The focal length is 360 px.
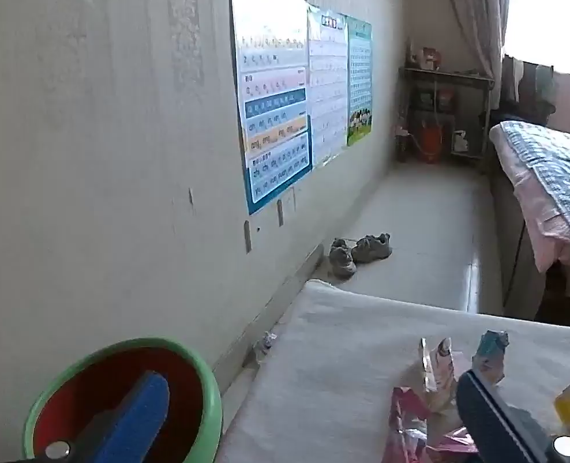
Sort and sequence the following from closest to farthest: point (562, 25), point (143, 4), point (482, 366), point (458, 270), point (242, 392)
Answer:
point (482, 366), point (143, 4), point (242, 392), point (458, 270), point (562, 25)

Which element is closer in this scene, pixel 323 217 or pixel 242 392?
pixel 242 392

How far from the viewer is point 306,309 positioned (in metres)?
0.482

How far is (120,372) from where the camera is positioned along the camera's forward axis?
415mm

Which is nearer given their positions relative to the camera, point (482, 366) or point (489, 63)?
point (482, 366)

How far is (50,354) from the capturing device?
1.416 ft

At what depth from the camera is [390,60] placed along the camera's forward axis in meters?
1.985

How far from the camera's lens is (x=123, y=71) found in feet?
1.587

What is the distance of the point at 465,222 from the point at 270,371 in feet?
5.154

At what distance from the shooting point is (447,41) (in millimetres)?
2331

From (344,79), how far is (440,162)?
4.925 ft

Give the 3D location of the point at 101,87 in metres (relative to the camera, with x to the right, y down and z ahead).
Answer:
(-0.279, -0.225, 0.457)

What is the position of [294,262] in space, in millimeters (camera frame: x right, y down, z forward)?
(32, 103, 1197)

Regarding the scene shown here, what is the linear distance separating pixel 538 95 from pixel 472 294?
2.082 meters

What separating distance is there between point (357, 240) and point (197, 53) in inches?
38.79

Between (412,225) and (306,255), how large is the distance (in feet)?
2.144

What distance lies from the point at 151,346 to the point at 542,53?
3.131m

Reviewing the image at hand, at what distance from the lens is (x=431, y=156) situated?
2471mm

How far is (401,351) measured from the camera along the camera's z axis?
40.0 centimetres

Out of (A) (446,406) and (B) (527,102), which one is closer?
(A) (446,406)

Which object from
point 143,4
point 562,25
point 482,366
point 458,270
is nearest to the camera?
point 482,366

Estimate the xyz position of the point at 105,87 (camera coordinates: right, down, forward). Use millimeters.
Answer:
(-276, -226, 463)

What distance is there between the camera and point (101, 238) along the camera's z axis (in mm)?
515
